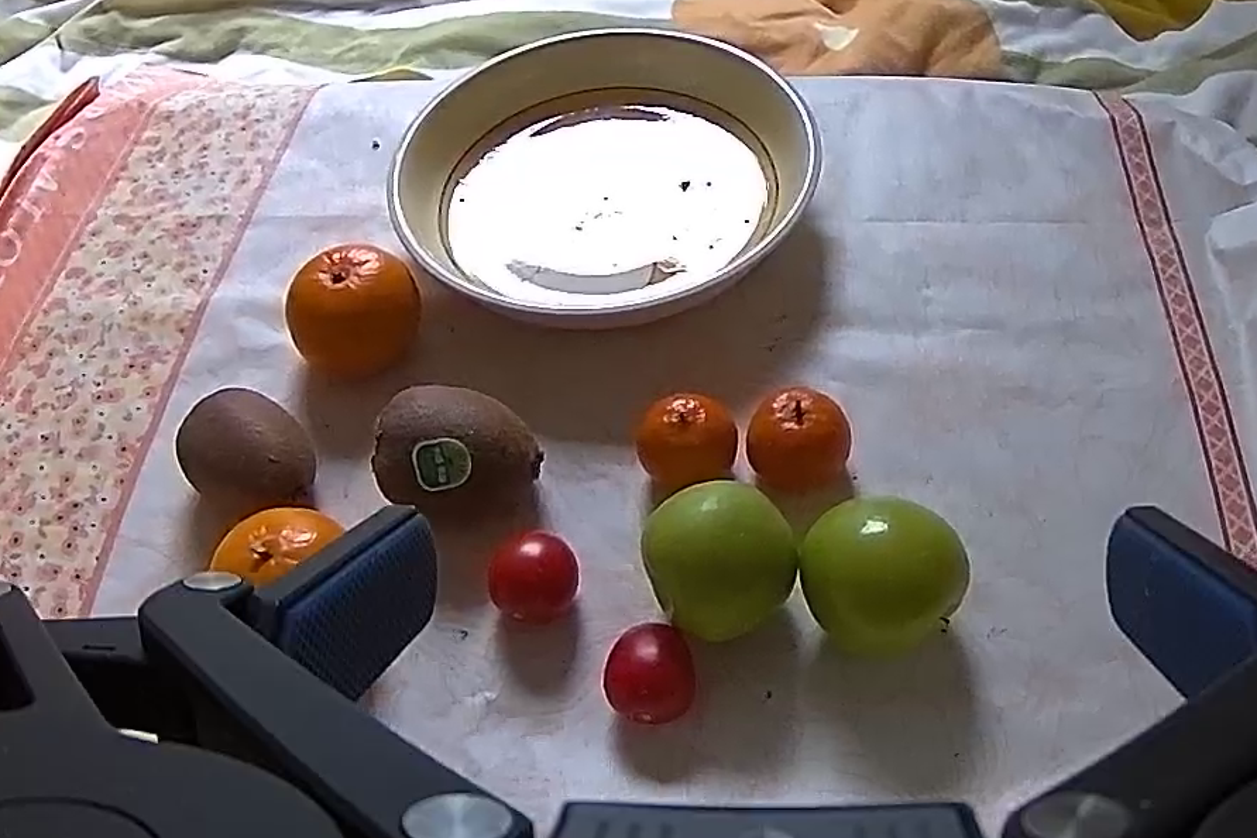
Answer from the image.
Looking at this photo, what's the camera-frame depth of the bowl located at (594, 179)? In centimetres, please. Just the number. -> 51.0
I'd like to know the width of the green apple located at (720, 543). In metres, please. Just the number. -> 0.049
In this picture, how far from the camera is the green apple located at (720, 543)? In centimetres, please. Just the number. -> 33.2
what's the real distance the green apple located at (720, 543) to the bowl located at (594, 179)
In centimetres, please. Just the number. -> 23.1
